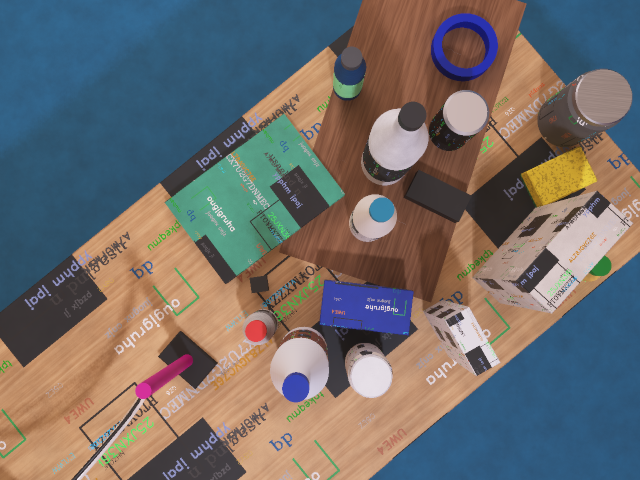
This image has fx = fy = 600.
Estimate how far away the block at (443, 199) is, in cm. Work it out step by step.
Real size ≈ 9.4 cm
Endpoints: (410, 183), (464, 210)
Size in the image = √((464 - 410)² + (210 - 183)²) = 60 px
Distance = focal length × real size / size in the image = 600 × 9.4 / 60 = 94.0 cm
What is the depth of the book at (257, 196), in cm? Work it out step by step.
Real size ≈ 23.5 cm
Endpoints: (195, 243), (314, 154)
Size in the image = √((314 - 195)² + (243 - 154)²) = 149 px
Distance = focal length × real size / size in the image = 600 × 23.5 / 149 = 94.6 cm
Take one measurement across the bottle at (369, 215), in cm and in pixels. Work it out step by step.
Real size ≈ 5.7 cm
Endpoints: (358, 204), (387, 233)
Size in the image = √((387 - 358)² + (233 - 204)²) = 41 px
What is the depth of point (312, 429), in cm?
95.1
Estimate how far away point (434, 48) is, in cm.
95.4
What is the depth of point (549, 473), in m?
1.597
